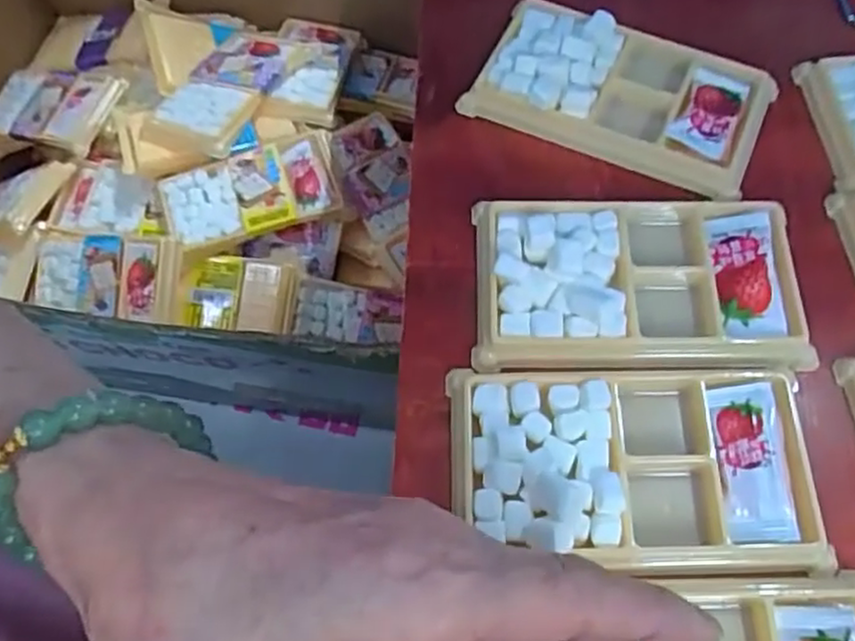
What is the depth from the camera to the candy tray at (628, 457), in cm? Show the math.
Edge pixels: (451, 472), (812, 474)
Real span across the line of sight ≈ 13.2 cm
Span in pixels = √((812 − 451)² + (474 − 472)²) = 361 px
Focal length ≈ 700 px
Distance = focal length × real span ÷ span in pixels = 700 × 13.2 ÷ 361 = 25.6 cm
